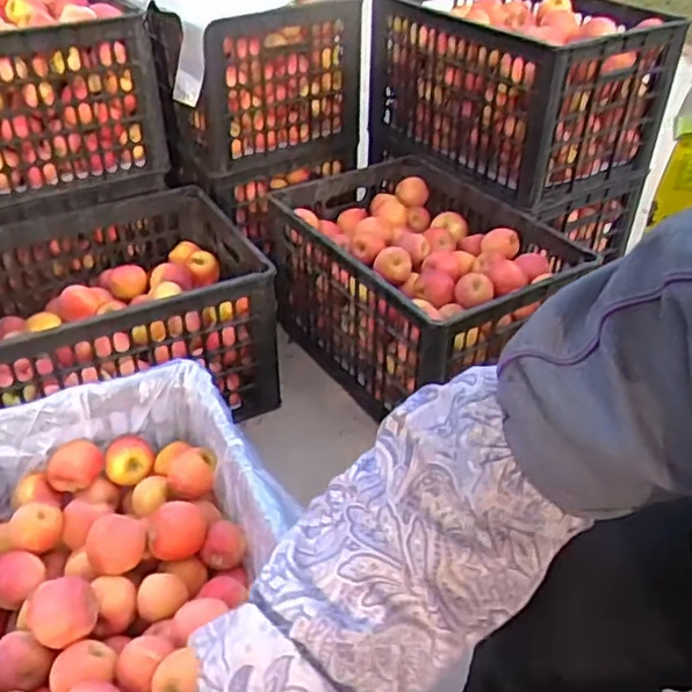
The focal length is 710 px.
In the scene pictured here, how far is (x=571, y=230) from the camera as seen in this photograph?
131.4cm

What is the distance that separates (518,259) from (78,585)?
31.98 inches

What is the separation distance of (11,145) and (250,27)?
17.62 inches

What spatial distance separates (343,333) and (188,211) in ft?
1.20

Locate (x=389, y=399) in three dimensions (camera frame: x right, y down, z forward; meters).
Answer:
(0.072, 0.089, 1.173)

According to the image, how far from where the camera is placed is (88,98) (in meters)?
1.21

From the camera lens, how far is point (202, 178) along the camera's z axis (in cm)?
139.4

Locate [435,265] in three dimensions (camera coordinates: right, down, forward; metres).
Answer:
(0.149, -0.134, 1.176)

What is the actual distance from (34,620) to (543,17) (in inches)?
47.16

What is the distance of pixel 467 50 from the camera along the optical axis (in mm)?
1221

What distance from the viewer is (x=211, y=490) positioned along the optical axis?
2.765ft

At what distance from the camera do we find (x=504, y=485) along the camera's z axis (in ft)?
1.16

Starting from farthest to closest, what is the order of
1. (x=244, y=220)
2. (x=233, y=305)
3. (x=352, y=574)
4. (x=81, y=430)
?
1. (x=244, y=220)
2. (x=233, y=305)
3. (x=81, y=430)
4. (x=352, y=574)

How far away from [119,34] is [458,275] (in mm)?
692

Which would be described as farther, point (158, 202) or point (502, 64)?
point (158, 202)

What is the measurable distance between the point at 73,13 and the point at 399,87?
0.62 meters

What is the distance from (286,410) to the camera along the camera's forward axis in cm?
120.3

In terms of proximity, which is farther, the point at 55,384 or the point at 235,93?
the point at 235,93

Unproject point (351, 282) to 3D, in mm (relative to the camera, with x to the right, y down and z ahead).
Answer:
(8, -101, 1132)

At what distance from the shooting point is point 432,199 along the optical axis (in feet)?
4.62

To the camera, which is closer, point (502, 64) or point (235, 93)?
point (502, 64)

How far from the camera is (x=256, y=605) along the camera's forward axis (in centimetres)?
39.1

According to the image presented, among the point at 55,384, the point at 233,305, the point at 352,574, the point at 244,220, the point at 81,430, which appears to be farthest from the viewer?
the point at 244,220
